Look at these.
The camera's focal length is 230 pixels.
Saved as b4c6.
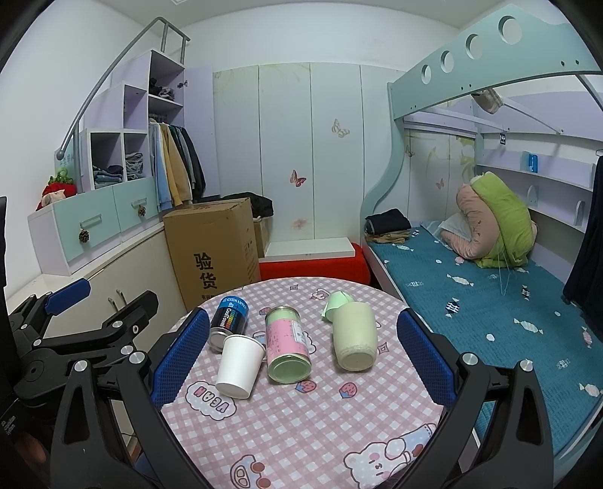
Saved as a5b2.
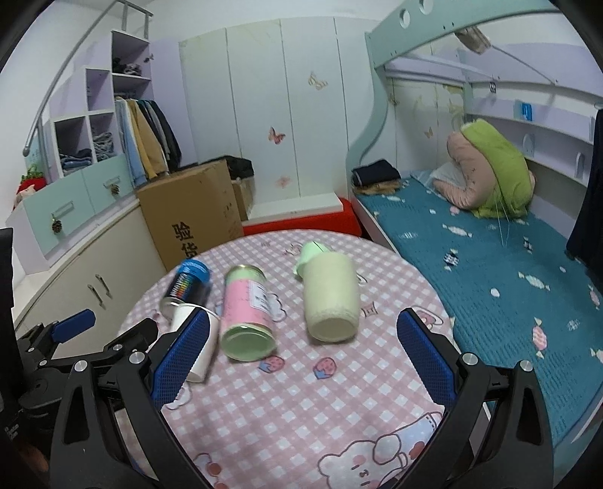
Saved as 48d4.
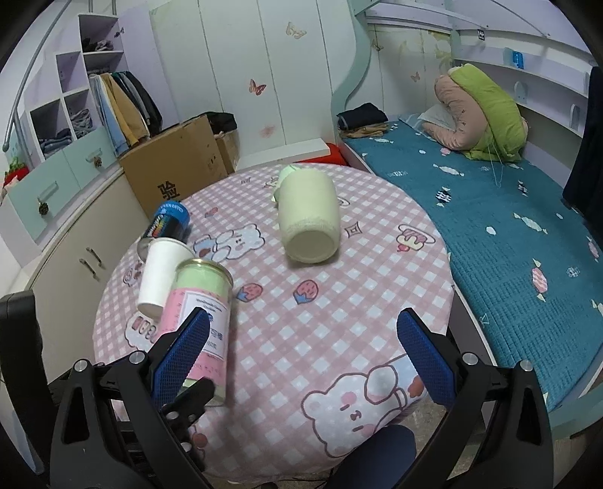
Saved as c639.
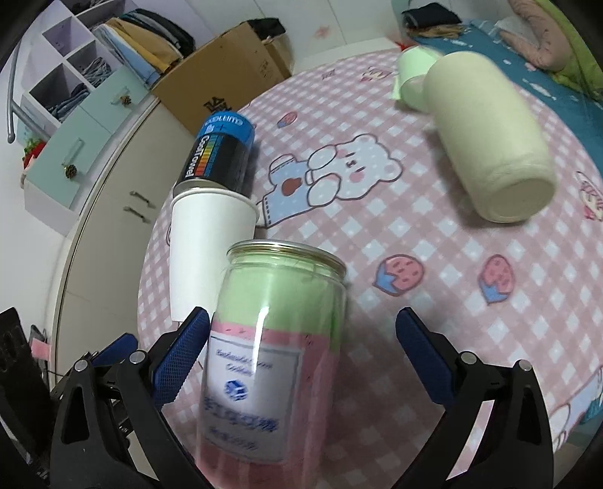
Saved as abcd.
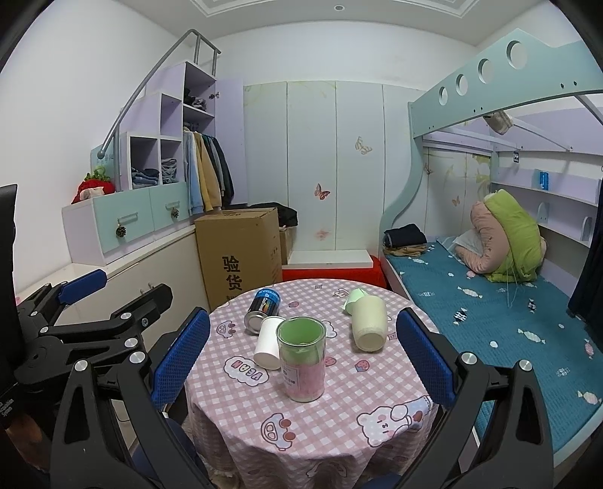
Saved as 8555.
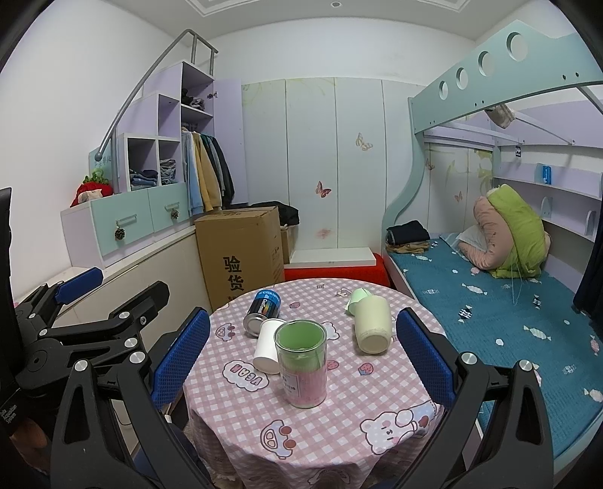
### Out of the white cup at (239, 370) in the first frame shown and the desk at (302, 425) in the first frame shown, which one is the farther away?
white cup

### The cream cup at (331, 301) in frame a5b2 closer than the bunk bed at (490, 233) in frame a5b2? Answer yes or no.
yes

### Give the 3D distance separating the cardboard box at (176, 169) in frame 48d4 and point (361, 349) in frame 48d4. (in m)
1.09

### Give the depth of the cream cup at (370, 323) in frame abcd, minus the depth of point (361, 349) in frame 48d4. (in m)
0.22

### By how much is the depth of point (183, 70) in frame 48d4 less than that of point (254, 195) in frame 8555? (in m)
0.75

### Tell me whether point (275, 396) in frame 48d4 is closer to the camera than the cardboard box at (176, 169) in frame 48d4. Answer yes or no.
yes

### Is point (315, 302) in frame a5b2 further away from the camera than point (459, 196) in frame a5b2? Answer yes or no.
no

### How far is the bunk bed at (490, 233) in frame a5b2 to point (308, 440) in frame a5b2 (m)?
1.23

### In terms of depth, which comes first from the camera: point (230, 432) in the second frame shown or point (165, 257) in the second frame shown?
point (230, 432) in the second frame shown

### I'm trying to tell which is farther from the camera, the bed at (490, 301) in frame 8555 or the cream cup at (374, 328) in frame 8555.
bed

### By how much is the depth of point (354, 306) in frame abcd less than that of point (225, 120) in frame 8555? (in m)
1.16

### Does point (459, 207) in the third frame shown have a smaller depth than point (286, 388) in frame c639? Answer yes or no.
no

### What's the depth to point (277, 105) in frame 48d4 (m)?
1.43

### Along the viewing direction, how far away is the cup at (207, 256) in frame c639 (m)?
0.13

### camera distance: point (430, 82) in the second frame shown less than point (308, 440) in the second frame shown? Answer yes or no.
no

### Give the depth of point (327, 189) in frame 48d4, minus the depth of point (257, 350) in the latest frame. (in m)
-0.09

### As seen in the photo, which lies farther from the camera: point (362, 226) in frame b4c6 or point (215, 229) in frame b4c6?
point (362, 226) in frame b4c6

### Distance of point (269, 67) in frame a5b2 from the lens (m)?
1.27

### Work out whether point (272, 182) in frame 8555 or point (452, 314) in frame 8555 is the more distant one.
point (272, 182) in frame 8555

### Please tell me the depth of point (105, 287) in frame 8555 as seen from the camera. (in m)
0.63

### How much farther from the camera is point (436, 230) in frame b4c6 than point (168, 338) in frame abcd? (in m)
1.56

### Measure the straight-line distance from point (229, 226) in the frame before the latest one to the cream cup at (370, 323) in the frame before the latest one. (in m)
1.00

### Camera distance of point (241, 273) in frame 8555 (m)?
1.30

